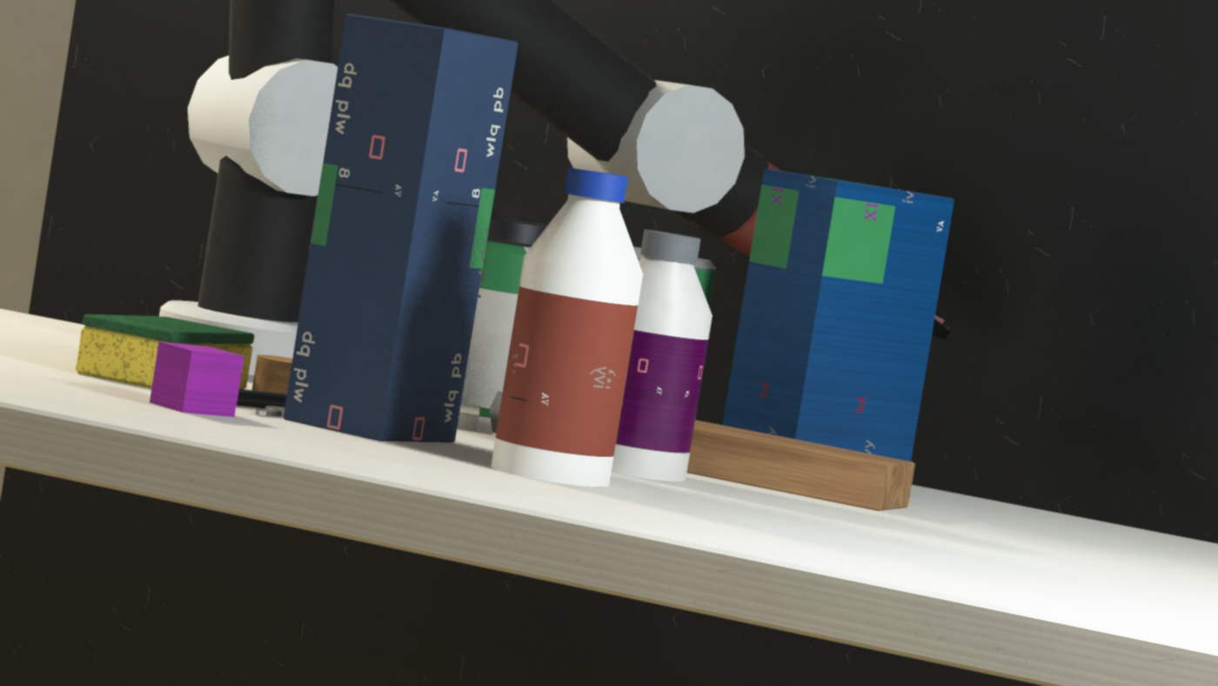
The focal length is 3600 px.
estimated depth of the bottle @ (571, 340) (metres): 1.8
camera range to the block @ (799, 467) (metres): 1.9
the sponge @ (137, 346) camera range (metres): 1.9
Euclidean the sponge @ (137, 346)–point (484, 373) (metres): 0.2
